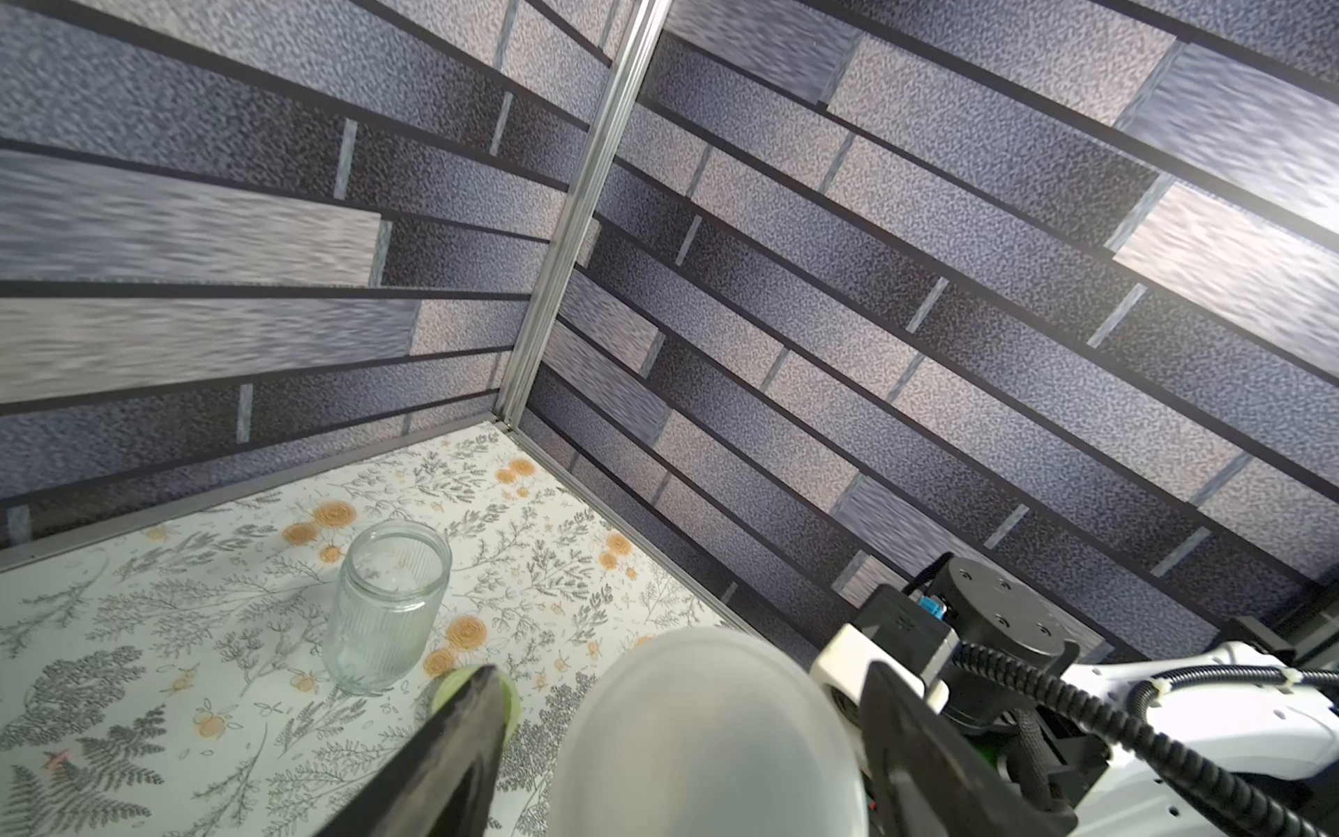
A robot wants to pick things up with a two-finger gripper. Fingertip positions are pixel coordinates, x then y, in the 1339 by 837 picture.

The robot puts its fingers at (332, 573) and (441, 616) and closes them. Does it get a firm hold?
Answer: Yes

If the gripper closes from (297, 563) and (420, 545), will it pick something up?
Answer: No

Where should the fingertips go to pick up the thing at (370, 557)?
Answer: [[331, 578], [451, 595]]

